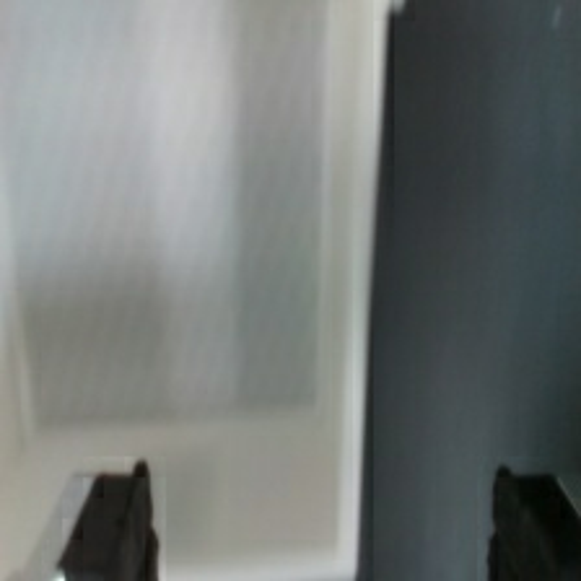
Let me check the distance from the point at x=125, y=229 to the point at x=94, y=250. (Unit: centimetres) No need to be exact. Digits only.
1
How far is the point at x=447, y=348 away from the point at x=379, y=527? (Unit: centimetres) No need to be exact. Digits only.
5
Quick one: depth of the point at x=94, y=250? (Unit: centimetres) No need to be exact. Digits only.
13
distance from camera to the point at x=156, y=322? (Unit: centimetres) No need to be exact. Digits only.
13
